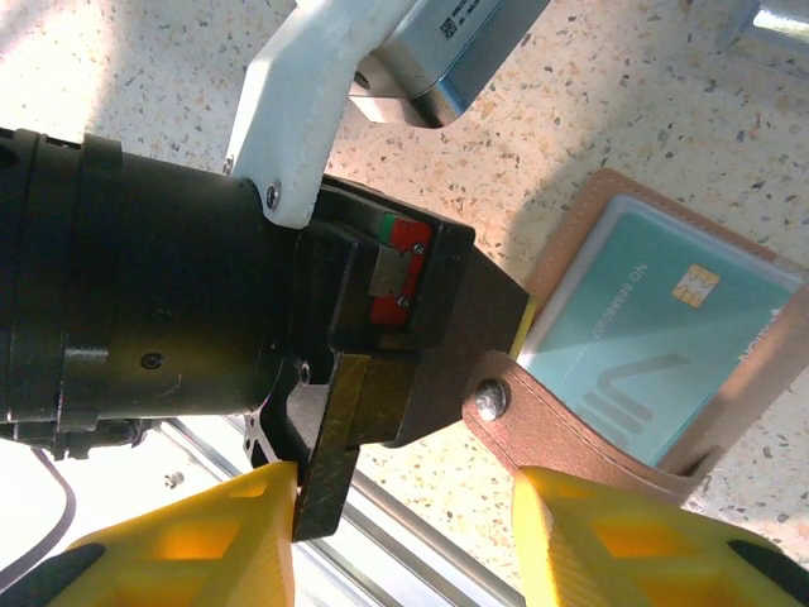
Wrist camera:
How far does the TCP still need to travel forward to reach the level of the teal credit card at (659,306)? Use a full sentence.
Answer:
Looking down the gripper's axis, the fingertips are behind the teal credit card at (659,306) by 0.07 m.
I need to point straight at the teal credit card at (659,306). How much left/right, how much up/down? Use a full sentence.
Answer:
In its own frame, the gripper should go toward the teal credit card at (659,306) by 0.08 m right and 0.01 m up.
